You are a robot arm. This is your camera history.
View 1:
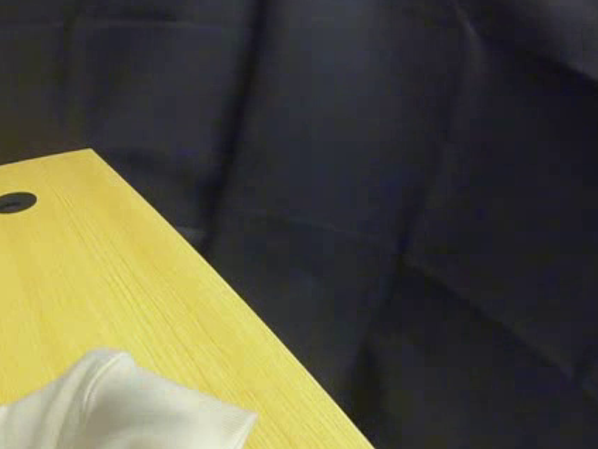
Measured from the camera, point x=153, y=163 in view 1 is 25.3 inches away.
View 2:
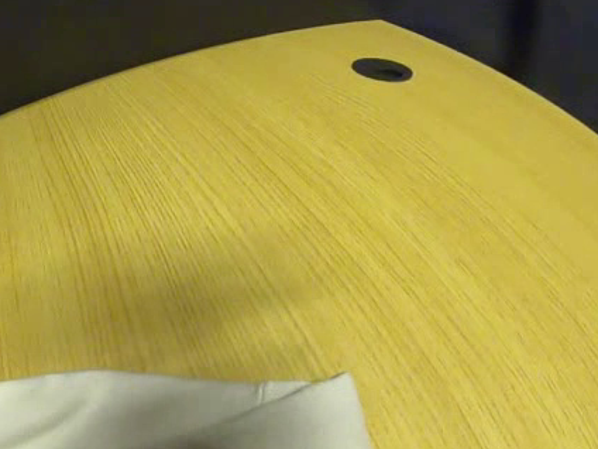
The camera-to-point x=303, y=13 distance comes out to 18.7 inches.
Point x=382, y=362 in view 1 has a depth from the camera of 24.5 inches.
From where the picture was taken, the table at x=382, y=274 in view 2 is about 8.8 inches away.
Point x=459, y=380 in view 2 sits 7.2 inches from the camera.
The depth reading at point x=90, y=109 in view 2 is 14.0 inches.
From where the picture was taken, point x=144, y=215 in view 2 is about 9.9 inches away.
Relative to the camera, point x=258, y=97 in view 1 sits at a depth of 23.5 inches.
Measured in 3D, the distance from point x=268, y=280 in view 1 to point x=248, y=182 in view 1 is 6.5 inches.
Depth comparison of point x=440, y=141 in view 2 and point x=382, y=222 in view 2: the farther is point x=440, y=141 in view 2.
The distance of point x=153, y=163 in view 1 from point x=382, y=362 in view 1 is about 18.3 inches.
